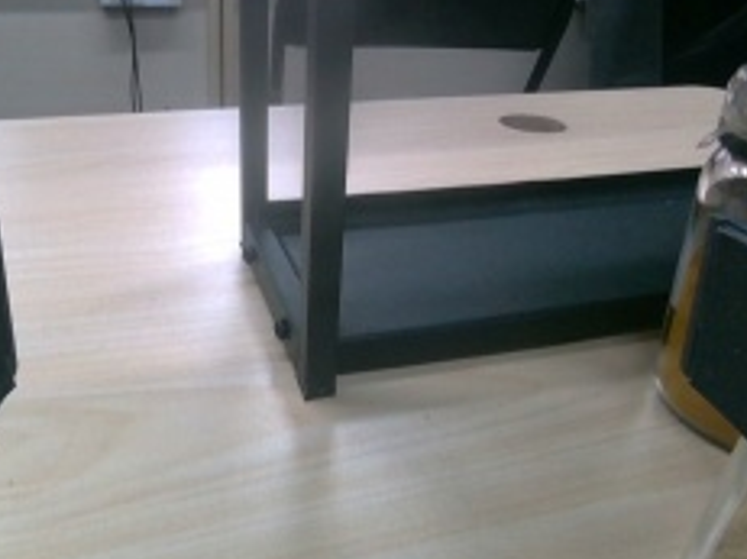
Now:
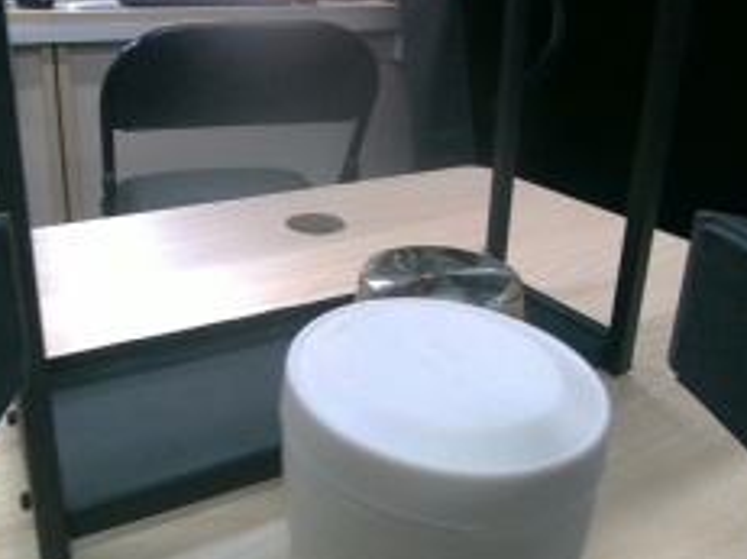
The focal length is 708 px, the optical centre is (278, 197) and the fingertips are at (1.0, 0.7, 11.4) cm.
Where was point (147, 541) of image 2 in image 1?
[419, 388]
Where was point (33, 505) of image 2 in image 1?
[301, 332]
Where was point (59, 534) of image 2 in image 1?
[327, 365]
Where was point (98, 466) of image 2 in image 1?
[351, 306]
